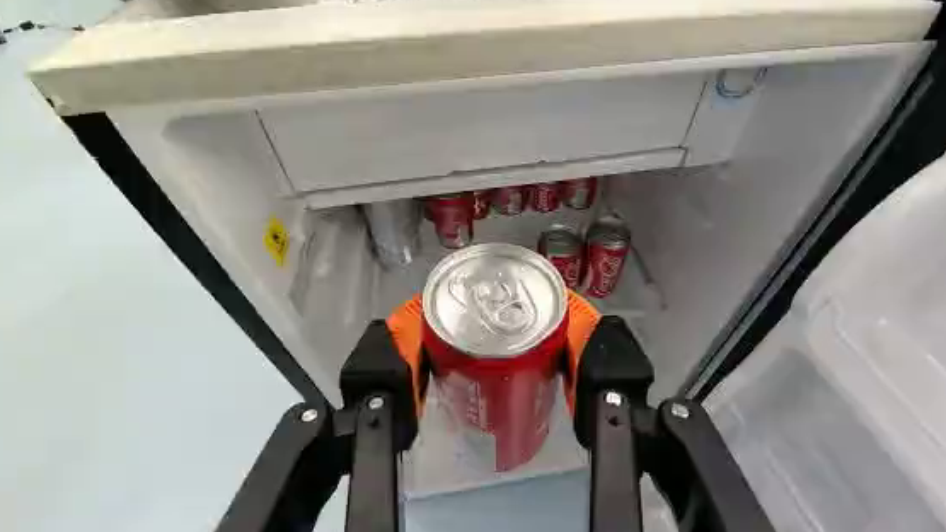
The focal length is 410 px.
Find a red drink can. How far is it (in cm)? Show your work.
Pixel: (561, 244)
Endpoints: (547, 228), (580, 270)
Span in the image = sqrt((580 - 547)**2 + (270 - 228)**2) = 53 px
Real span ~ 6.4 cm
Depth = focal length * real span / span in the image = 410 * 6.4 / 53 = 49.5 cm
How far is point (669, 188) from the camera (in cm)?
47.9
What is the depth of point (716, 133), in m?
0.348
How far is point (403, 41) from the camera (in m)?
0.176
